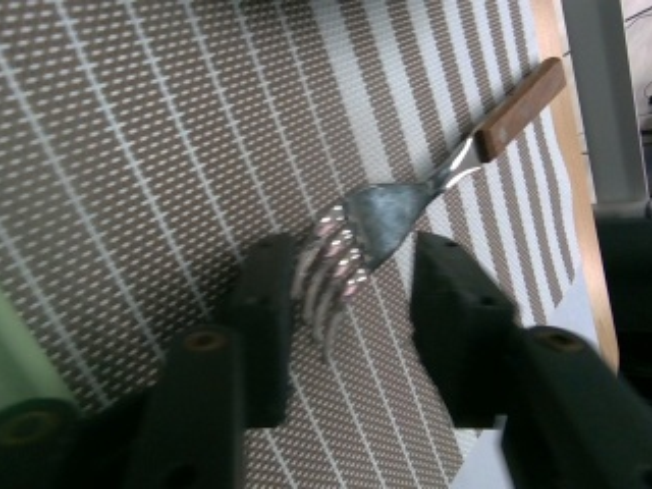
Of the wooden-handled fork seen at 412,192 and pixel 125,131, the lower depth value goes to pixel 125,131.
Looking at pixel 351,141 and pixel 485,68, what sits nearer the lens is pixel 351,141.
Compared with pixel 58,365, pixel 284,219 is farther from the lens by 33 mm.
